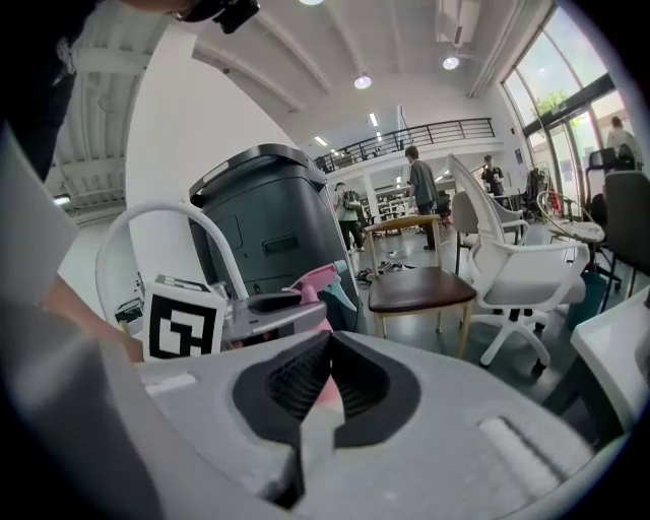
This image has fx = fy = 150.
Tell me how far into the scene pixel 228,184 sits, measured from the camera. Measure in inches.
Somewhere near 18.3 inches.
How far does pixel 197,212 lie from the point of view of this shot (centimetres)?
Approximately 16.9 centimetres.
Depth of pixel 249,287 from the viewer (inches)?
The depth is 21.4 inches.
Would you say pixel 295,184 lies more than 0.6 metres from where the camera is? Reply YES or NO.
NO.
